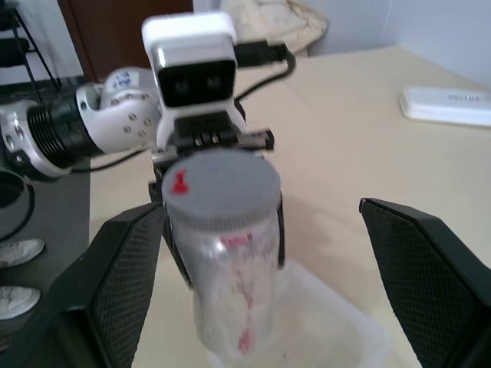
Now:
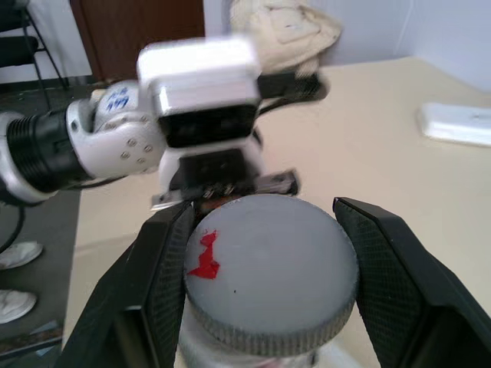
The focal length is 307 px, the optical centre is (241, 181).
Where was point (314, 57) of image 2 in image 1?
[303, 50]
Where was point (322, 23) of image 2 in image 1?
[309, 16]
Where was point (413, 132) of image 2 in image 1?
[396, 114]
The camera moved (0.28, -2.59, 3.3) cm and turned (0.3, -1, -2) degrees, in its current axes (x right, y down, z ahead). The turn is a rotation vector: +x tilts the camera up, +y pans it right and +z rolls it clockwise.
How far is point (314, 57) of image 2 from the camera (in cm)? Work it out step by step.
Same point in image 1: (303, 50)
Lens distortion: small
Without the rotation = (303, 50) rotated by (-0.3, 1, 2) degrees = (313, 54)
Parallax in y = 54 - 57 = -3 px, too small to triangulate
Depth ≈ 109.4 cm
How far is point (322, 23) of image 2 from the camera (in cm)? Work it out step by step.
Same point in image 1: (309, 16)
Lens distortion: small
Without the rotation = (309, 16) rotated by (-0.3, 1, 2) degrees = (320, 20)
Parallax in y = 20 - 23 = -3 px, too small to triangulate
Depth ≈ 104.7 cm
